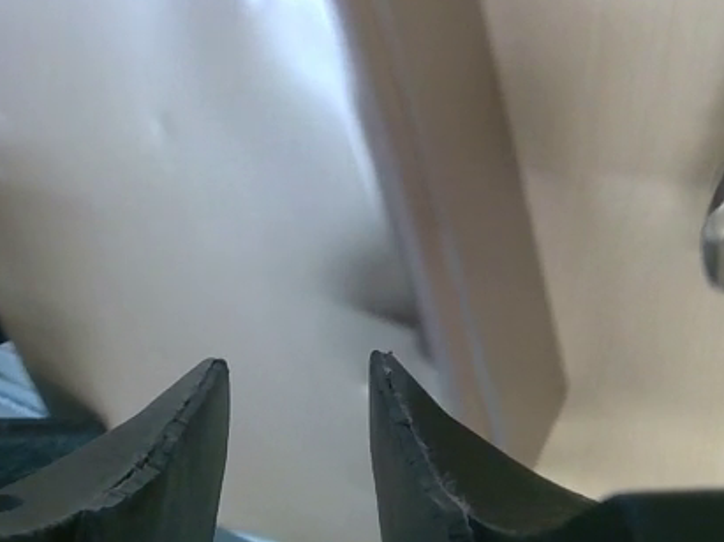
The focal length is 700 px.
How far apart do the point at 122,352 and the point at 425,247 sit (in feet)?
0.390

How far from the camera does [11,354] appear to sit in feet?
1.399

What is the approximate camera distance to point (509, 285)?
186mm

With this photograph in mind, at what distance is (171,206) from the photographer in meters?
0.170

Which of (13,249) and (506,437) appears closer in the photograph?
(506,437)

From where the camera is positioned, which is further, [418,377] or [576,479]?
[576,479]

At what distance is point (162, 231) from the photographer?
0.176 m

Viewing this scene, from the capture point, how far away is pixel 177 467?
3.64 inches

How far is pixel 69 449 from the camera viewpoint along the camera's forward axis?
0.805ft

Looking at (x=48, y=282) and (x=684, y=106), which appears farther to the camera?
(x=48, y=282)

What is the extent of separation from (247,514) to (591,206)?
14.7cm

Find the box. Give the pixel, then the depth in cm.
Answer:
[198, 171], 15.9 cm

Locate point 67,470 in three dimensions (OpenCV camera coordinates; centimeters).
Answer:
(-3.7, 2.5, 8.4)

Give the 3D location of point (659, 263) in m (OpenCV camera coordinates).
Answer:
(0.080, -0.002, 0.191)

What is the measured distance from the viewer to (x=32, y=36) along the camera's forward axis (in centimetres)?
16.5

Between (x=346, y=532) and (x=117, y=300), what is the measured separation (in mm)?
99

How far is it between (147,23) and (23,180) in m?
0.079

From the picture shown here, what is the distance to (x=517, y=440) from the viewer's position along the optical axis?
7.36 inches
